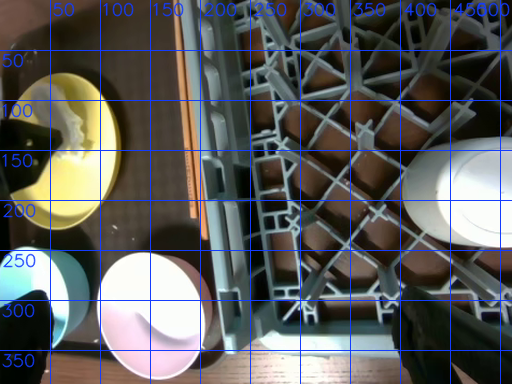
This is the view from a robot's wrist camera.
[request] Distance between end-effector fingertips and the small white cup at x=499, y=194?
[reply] roughly 16.9 cm
